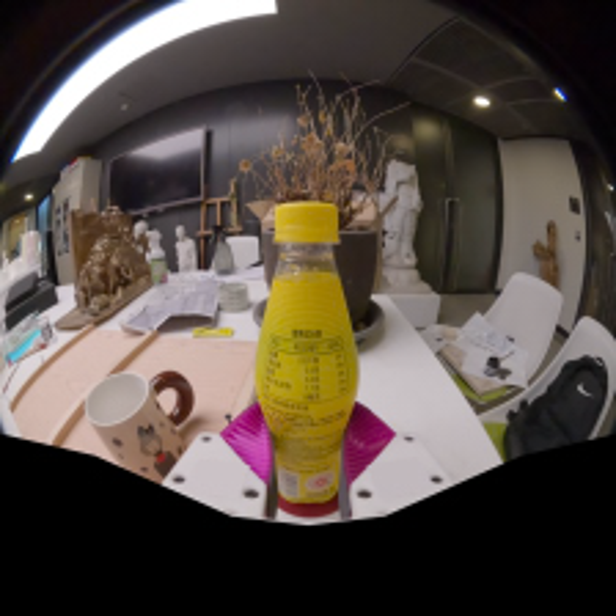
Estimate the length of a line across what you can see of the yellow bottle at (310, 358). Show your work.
Physical size ≈ 4.6 cm
Edge pixels: (257, 358), (356, 358)
Size in the image = 356 - 257 = 99 px
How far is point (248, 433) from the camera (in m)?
0.104
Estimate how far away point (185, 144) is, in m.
1.895
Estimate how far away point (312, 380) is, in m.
0.099
